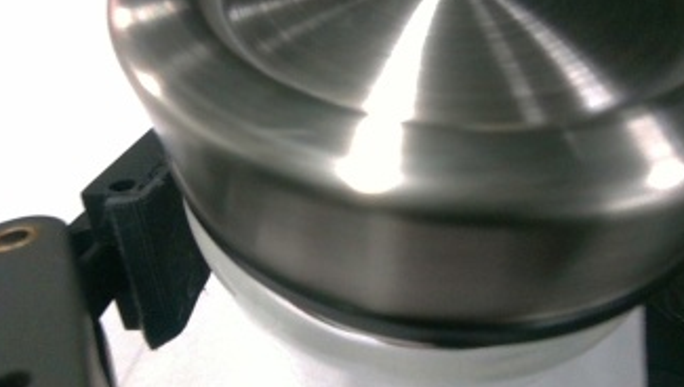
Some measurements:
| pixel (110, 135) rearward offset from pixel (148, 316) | 16.5 centimeters. |
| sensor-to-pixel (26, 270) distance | 6.9 centimeters. |
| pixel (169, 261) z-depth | 8.3 centimeters. |
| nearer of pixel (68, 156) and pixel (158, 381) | Pixel (158, 381). |
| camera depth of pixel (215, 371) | 19.0 centimeters. |
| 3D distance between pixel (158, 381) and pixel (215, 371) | 2.2 centimeters. |
